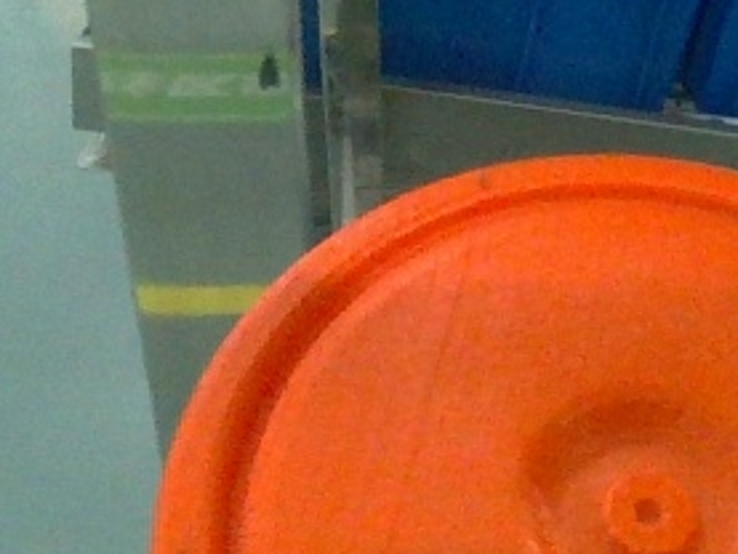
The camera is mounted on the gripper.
Query: Tell me the distance between the camera and the orange lid @ (670, 534).
A: 19.8 cm B: 11.4 cm C: 6.6 cm
Result: C
Query: How do the point at (536, 78) and the point at (376, 193) compare, which is closer to the camera?
A: the point at (536, 78) B: the point at (376, 193)
Result: B
Query: What's the camera depth reading for the point at (515, 65)?
A: 129.7 cm B: 190.2 cm C: 278.8 cm D: 88.5 cm
Result: D
Query: Say which is more distant from the camera: the point at (736, 531) or the point at (369, 78).
A: the point at (736, 531) B: the point at (369, 78)
Result: B
Query: what is distance of the point at (403, 107) to the camera
A: 85.0 cm B: 22.1 cm C: 43.3 cm D: 166.5 cm
Result: A
Query: Can you tell how far the point at (486, 257) is from the camera?
A: 6.7 cm B: 2.2 cm C: 3.9 cm D: 11.7 cm
Result: A
Query: distance the orange lid @ (670, 534) and the point at (486, 257)
A: 3.2 cm B: 2.1 cm
Result: B
Query: Compute the norm of the vector from the point at (515, 65) to the point at (376, 193).
A: 20.2 cm B: 40.5 cm C: 10.1 cm D: 5.0 cm
Result: A
